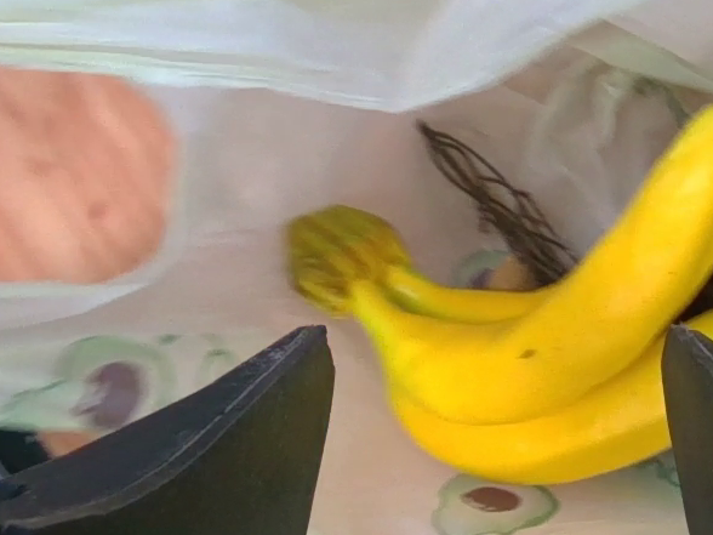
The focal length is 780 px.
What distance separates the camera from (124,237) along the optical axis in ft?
1.346

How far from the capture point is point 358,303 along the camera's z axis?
302 millimetres

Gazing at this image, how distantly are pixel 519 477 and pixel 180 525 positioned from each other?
0.209 m

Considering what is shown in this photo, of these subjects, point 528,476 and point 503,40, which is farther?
point 528,476

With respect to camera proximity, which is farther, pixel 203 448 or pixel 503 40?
pixel 503 40

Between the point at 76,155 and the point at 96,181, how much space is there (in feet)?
0.054

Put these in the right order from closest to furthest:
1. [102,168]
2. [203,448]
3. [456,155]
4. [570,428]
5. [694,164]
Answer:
[203,448] < [694,164] < [570,428] < [456,155] < [102,168]

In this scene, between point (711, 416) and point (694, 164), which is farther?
point (694, 164)

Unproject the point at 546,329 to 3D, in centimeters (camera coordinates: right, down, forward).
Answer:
(6.3, 2.0, 25.0)

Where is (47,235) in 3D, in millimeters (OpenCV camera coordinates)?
(-149, -16, 419)

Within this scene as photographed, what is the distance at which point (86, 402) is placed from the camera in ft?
0.734

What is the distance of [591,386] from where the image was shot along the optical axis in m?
0.254

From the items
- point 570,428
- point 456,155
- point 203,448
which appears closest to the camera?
point 203,448

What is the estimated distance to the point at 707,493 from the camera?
10.9 centimetres

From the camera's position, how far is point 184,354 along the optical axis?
9.92 inches

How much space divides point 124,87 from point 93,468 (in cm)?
35.4

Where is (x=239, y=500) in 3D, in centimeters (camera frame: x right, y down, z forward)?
(-1.4, 2.9, 10.2)

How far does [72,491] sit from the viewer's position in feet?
0.260

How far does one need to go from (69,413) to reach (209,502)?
140 millimetres

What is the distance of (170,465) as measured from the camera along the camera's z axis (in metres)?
0.088

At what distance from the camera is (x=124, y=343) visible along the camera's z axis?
0.777ft

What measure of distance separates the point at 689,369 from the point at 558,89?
259 mm

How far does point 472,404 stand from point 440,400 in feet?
0.038
